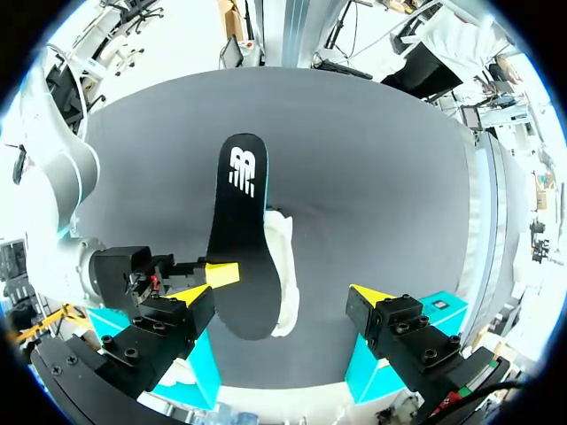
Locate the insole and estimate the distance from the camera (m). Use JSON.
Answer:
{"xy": [239, 229], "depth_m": 0.213}

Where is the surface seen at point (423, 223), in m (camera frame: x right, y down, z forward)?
(0.401, 0.018, 0.424)

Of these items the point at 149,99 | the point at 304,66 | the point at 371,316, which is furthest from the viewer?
the point at 304,66

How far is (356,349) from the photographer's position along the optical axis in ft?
1.36

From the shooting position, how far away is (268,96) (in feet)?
1.26

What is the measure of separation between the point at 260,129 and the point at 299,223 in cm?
22.9

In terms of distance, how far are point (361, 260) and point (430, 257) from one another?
0.26 m

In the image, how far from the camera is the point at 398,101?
40.4 cm

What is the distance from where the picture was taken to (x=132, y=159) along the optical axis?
374mm

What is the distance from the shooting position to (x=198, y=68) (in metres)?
1.06

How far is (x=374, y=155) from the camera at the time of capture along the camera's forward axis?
1.333 feet

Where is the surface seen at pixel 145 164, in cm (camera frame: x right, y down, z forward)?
(-35.4, -13.8, 37.8)

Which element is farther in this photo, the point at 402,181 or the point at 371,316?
the point at 402,181

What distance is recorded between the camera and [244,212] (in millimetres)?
210

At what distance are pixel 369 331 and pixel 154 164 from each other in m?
0.51

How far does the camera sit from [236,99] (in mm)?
382

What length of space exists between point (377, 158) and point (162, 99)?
1.983 feet

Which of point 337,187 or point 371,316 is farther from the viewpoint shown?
point 337,187
